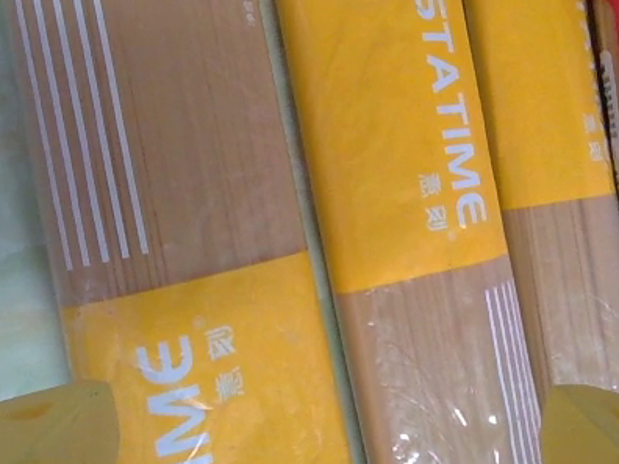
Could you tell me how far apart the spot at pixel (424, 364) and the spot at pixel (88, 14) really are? ~16.6 centimeters
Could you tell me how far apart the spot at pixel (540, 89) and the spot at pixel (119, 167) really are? ~18.8 centimeters
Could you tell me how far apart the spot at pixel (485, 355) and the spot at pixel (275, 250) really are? ~9.5 centimeters
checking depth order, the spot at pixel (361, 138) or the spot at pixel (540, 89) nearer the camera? Closer: the spot at pixel (361, 138)
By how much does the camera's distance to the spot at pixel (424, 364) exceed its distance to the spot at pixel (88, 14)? About 4.8 centimeters.
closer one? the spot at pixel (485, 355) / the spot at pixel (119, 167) The spot at pixel (119, 167).
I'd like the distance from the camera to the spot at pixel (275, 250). Roughly 20.8 centimeters from the viewpoint.
